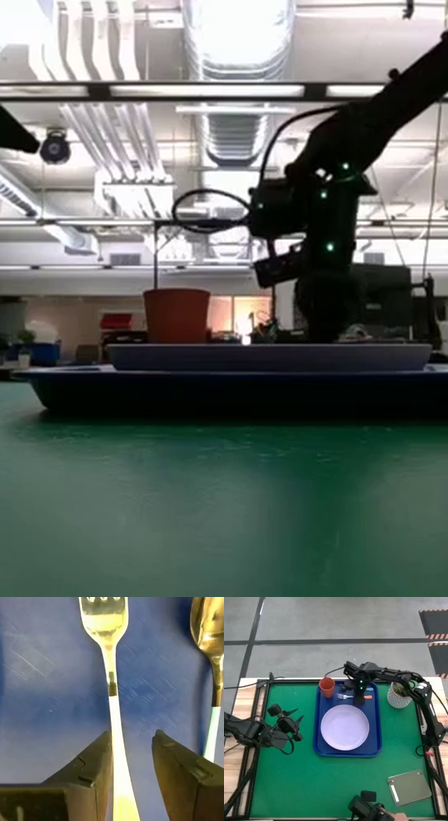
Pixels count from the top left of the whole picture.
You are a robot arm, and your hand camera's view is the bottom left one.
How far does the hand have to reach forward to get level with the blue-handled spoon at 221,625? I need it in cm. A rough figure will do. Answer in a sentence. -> The remaining forward travel before the fingers are even with the blue-handled spoon at 221,625 is 2 cm.
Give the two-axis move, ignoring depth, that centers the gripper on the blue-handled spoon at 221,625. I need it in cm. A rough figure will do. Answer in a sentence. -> The sideways and vertical offset from the gripper's axis to the blue-handled spoon at 221,625 is 4 cm to the right and 6 cm up.
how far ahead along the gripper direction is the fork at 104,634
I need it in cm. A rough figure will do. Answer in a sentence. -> The axial distance from the jaws to the fork at 104,634 is 2 cm.
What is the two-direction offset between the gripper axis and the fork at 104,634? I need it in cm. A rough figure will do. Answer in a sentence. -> Relative to where the gripper currently aims, the fork at 104,634 lies 2 cm to the left and 5 cm up.
